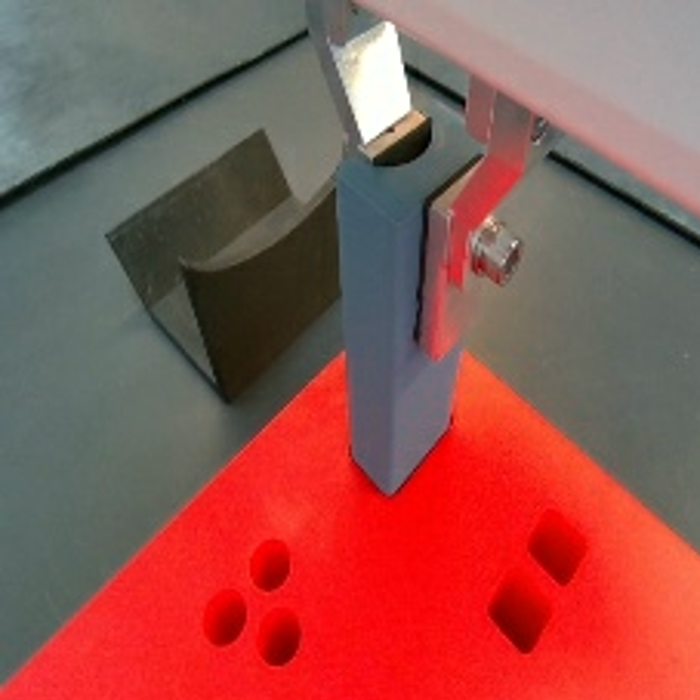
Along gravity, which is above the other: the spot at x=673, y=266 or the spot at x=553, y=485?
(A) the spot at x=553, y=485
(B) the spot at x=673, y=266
A
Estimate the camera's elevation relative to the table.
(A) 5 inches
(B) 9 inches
B
